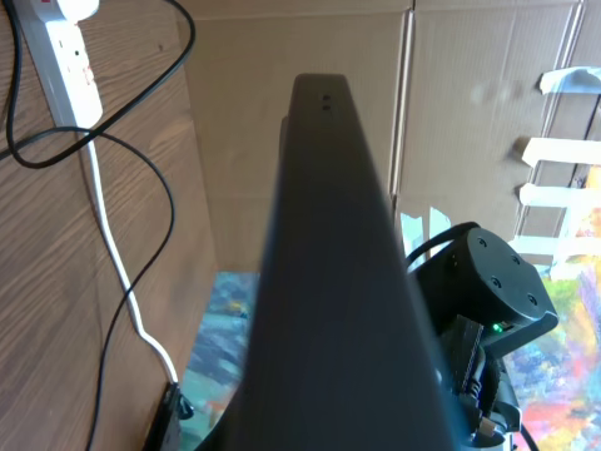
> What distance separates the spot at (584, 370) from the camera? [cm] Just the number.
126.6
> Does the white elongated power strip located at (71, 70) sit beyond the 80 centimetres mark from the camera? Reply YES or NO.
NO
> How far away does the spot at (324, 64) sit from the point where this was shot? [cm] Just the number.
81.3
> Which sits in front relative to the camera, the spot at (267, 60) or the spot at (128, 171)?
spot at (128, 171)
